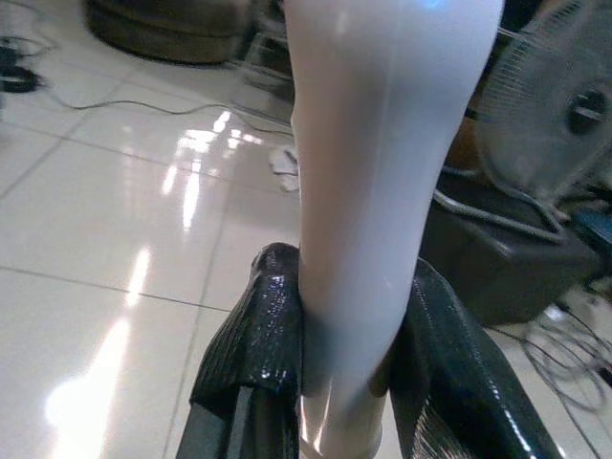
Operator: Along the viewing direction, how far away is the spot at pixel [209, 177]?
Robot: 123.2 cm
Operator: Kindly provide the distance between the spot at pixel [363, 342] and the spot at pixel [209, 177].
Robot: 122.5 cm
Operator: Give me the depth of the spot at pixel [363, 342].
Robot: 6.6 cm
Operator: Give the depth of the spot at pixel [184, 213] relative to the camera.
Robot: 107.1 cm
